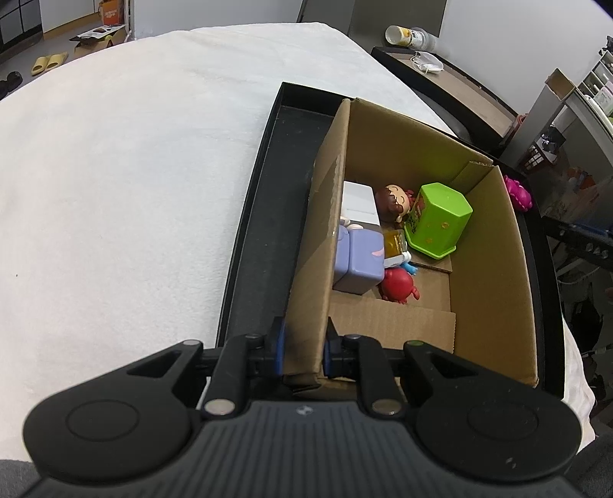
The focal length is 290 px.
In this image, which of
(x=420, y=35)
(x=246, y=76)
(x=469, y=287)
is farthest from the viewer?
(x=420, y=35)

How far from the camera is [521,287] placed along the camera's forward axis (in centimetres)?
16.1

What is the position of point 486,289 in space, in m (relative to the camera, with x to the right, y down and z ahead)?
(0.150, 0.028, 0.198)

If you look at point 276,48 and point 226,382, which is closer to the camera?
point 226,382

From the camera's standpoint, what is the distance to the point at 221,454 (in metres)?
0.042

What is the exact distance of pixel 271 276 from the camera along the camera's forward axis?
8.62 inches

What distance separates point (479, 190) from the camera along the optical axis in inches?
9.01

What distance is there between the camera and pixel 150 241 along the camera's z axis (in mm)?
209

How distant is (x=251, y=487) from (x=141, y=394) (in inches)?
1.46

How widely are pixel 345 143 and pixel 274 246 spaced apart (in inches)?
4.04

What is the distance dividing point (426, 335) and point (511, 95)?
34.37 inches

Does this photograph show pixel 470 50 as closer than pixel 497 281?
No

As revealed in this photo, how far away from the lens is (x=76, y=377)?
5.77 inches

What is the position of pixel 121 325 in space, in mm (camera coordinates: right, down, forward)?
(-134, 52, 174)

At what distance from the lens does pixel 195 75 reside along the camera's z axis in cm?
32.3

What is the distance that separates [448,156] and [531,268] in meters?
0.250

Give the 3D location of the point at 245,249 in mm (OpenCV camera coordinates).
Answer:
(-47, -5, 224)

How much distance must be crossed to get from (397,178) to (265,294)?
6.28 inches

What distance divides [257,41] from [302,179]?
0.352 metres

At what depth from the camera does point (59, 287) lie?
0.170m

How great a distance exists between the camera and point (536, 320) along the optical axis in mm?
282

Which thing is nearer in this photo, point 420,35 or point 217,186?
point 217,186

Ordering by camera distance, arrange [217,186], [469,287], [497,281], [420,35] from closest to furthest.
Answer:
1. [497,281]
2. [469,287]
3. [217,186]
4. [420,35]
